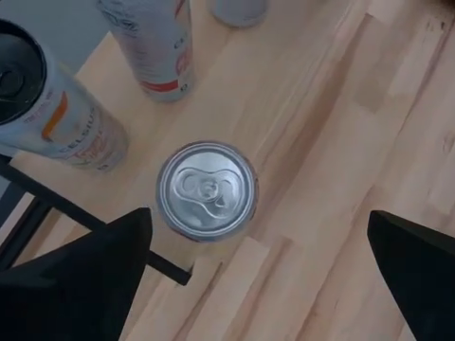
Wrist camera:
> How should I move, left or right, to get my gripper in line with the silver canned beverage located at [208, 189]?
left
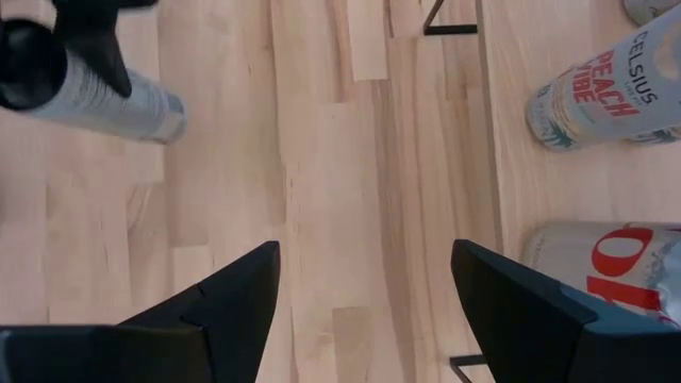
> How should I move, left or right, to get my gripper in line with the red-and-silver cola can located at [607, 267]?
right
